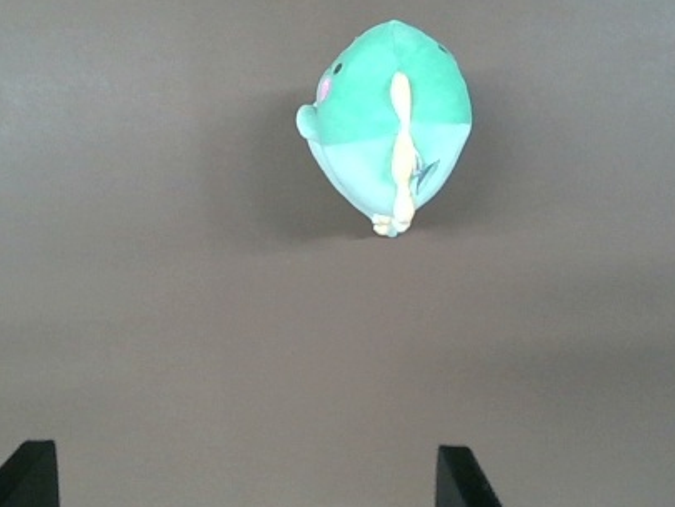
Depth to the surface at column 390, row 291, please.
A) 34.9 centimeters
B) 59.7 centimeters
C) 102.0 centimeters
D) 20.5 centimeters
B
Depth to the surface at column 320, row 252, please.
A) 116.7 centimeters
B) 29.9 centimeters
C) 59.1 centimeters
C
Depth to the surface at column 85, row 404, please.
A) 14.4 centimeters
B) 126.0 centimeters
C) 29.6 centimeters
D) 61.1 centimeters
D
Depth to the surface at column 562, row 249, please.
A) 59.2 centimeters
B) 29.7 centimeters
A
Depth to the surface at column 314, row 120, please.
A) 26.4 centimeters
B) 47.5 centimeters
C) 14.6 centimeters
B
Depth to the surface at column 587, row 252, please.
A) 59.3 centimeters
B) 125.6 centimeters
A
